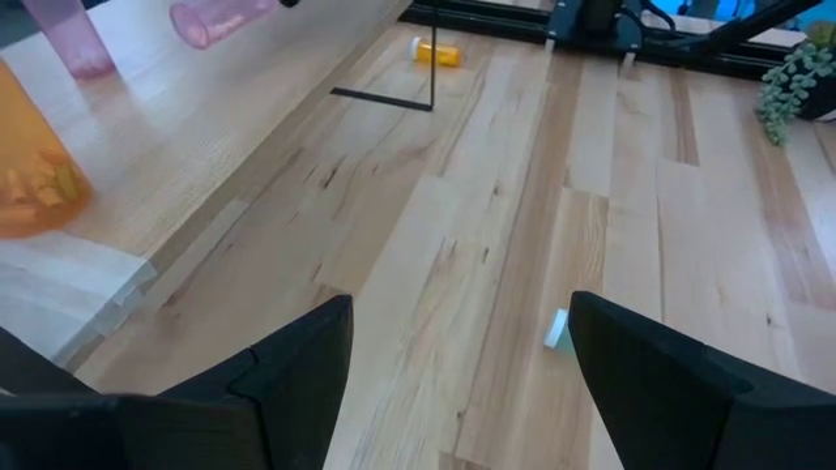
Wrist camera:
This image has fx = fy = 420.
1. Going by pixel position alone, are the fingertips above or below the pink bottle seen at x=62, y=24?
Below
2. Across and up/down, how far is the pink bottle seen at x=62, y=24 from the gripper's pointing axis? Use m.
Left 0.194 m; up 0.085 m
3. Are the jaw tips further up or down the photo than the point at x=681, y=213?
Down
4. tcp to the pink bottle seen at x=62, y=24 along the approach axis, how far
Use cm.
14.1 cm
